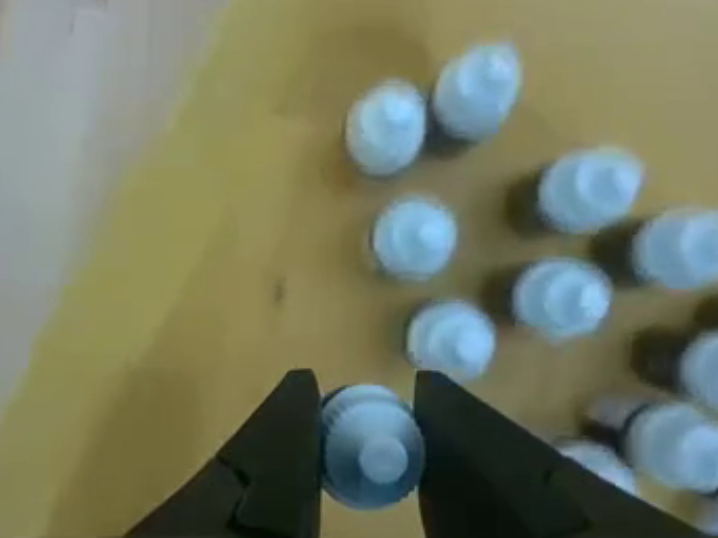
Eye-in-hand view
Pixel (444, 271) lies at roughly 19.2 cm from the camera.
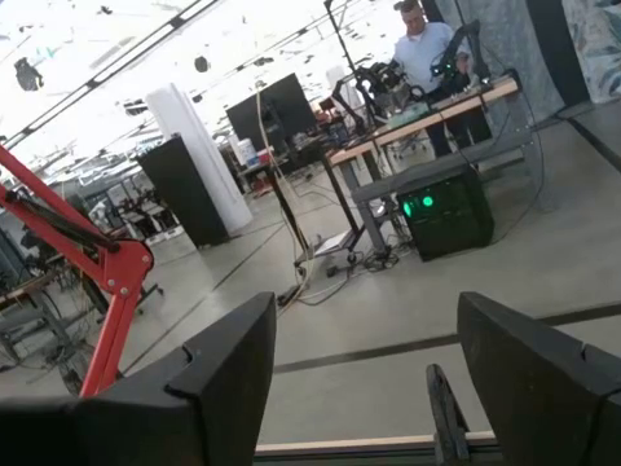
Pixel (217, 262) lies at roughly 490.7 cm from the camera.
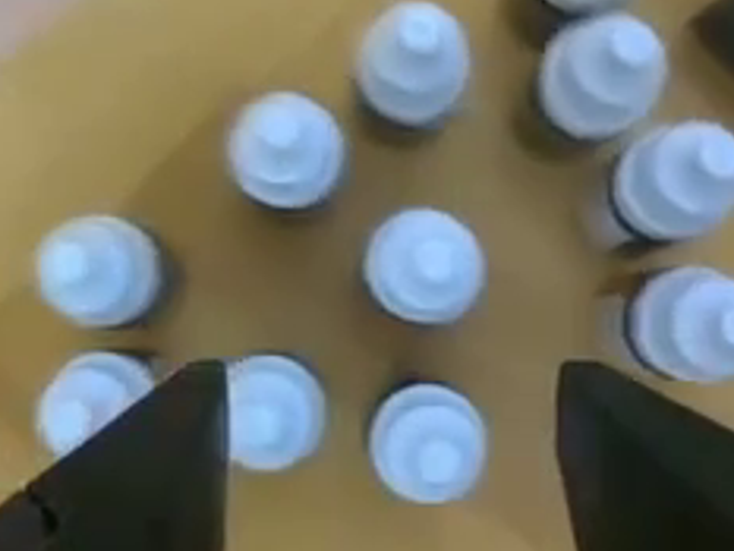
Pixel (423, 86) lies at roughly 15.6 cm from the camera.
